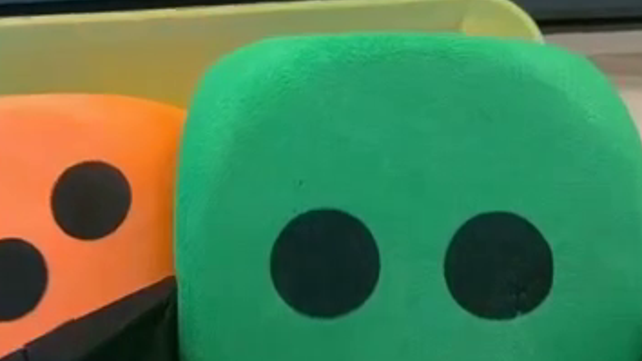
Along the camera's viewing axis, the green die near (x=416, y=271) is 4 inches out.
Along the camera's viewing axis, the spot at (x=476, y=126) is 4 inches out.
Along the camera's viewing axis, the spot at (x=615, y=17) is 8 inches out.
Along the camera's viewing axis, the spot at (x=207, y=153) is 4 inches out.
